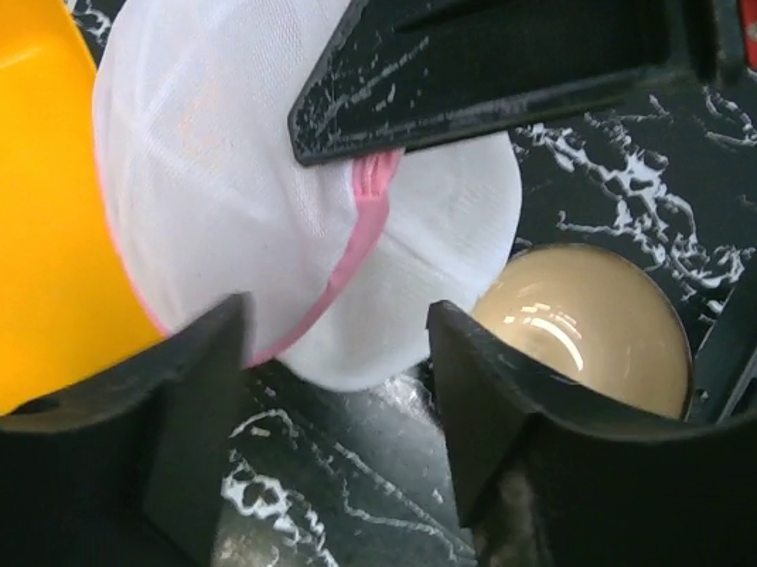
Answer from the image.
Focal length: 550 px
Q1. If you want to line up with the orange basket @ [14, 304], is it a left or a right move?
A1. I'm going with left.

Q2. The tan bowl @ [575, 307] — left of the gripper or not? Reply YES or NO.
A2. NO.

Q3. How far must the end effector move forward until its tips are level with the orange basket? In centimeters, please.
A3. Approximately 11 cm.

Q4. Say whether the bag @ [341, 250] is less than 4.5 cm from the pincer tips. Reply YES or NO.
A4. YES.

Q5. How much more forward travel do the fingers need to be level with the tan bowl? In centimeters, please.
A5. Looks like 10 cm.

